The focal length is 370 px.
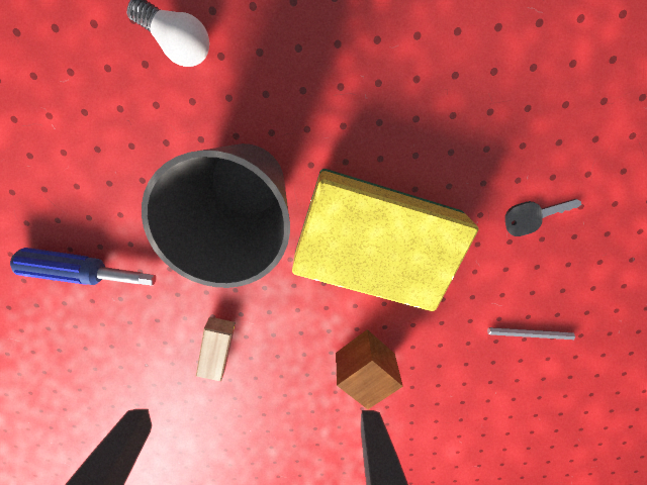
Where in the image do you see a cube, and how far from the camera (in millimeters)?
[367, 370], 285 millimeters

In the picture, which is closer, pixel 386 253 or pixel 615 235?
pixel 386 253

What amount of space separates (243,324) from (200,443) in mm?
162

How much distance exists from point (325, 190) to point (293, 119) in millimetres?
54

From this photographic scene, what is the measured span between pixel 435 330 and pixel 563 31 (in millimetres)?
230

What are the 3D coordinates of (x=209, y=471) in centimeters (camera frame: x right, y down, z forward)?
(-12.4, 24.9, 39.7)

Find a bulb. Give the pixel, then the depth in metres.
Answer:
[172, 31], 0.198 metres

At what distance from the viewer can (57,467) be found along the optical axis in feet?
1.298

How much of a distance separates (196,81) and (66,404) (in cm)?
33.4

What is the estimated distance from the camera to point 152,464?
39.3cm

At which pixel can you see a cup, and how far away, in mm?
[218, 214], 251 mm

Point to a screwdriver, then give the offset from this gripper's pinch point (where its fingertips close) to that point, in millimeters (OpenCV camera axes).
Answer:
(71, 268), offset (-161, -42, 141)

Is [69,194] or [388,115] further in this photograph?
[69,194]

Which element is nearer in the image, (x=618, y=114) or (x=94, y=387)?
(x=618, y=114)

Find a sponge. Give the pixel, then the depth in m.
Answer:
(381, 240), 0.244 m

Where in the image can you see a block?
(214, 349)

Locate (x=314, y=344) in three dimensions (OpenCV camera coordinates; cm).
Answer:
(-0.8, 9.0, 32.2)

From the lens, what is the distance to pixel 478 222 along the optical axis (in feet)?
0.895

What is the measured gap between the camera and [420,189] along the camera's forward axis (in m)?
0.262

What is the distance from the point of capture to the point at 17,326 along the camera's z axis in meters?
0.316

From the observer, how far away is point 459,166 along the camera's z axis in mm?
255

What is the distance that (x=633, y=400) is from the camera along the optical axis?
0.350 metres

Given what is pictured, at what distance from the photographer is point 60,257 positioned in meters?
0.272
